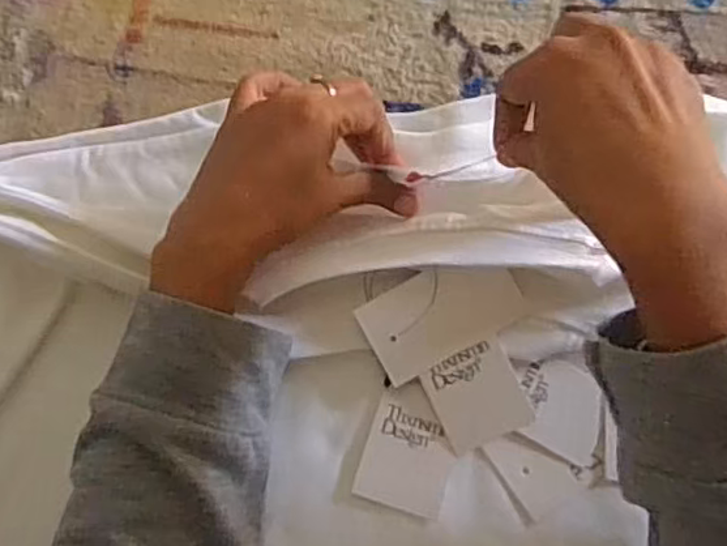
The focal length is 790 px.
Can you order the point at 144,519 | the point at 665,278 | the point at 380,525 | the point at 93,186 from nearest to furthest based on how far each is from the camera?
the point at 665,278 → the point at 144,519 → the point at 380,525 → the point at 93,186

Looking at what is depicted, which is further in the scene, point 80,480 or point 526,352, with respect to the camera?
point 526,352

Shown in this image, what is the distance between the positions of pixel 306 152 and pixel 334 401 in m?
0.13

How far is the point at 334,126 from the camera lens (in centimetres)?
38.2

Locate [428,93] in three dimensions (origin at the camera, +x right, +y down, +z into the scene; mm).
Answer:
(40, -111, 490)

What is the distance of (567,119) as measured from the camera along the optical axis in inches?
12.19

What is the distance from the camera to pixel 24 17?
0.51 m

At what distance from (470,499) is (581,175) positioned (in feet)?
0.58

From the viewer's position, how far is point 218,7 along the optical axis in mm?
515

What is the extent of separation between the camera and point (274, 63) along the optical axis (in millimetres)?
500

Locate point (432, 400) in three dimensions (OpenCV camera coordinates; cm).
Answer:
(3.5, 6.5, 40.5)

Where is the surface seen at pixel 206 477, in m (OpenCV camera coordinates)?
(-0.070, 0.091, 0.349)

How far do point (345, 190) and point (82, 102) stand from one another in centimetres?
20.3

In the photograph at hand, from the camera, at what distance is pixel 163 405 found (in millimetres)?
345

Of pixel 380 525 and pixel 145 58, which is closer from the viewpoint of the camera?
pixel 380 525

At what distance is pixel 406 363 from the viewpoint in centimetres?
40.8

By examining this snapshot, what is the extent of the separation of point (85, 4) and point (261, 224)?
0.26 metres

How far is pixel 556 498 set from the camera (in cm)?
39.7

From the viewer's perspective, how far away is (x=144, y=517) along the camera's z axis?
1.101ft

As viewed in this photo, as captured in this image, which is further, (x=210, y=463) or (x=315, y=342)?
(x=315, y=342)

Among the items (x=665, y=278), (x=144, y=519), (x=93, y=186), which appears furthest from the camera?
(x=93, y=186)

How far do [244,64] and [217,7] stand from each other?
4.9 centimetres

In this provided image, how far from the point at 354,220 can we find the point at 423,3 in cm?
17.9
